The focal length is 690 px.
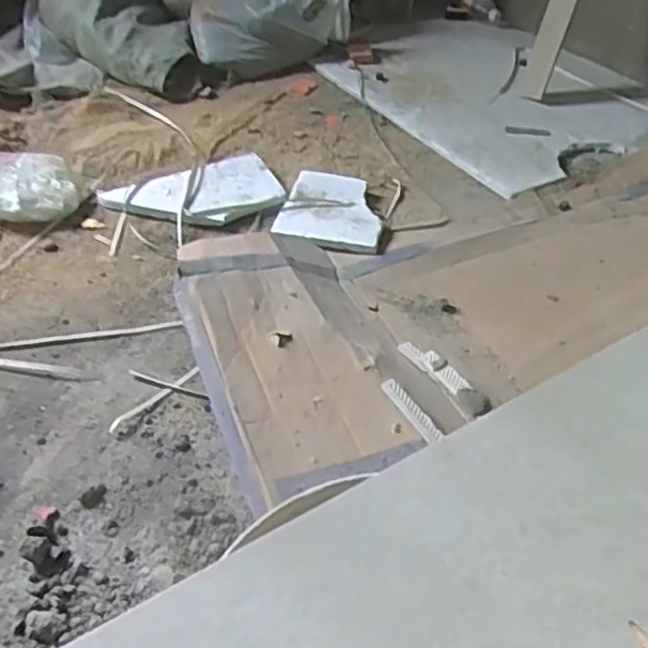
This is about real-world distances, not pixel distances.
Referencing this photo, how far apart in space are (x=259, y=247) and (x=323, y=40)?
856mm

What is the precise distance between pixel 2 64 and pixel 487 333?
1.262 meters

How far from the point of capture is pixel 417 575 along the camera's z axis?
18.24 inches

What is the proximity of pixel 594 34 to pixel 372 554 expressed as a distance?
1.618m

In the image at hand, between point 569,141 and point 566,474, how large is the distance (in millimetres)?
1190

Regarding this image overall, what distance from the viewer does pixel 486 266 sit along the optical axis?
4.115 feet

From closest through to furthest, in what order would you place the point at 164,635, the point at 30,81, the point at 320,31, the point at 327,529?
the point at 164,635
the point at 327,529
the point at 30,81
the point at 320,31

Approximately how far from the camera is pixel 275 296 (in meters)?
1.086

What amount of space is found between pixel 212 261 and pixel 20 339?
1.107ft

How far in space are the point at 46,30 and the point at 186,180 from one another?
26.83 inches

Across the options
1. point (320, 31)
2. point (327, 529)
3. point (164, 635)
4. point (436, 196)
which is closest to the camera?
point (164, 635)

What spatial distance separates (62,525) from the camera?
89.7 centimetres

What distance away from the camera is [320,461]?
2.952 ft

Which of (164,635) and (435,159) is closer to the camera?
(164,635)

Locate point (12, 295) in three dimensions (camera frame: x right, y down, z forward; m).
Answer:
(-0.530, -0.048, 1.186)

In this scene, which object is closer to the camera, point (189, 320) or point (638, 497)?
point (638, 497)

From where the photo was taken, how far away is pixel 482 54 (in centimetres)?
180.9

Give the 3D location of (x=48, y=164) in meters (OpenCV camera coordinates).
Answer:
(-0.531, -0.308, 1.353)

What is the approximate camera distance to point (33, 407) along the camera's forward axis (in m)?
1.012

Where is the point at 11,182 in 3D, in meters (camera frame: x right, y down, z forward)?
(-0.578, -0.261, 1.294)

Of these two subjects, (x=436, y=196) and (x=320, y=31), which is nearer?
(x=436, y=196)

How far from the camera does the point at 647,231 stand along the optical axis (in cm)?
133.0

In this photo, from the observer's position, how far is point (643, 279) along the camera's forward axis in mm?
1241
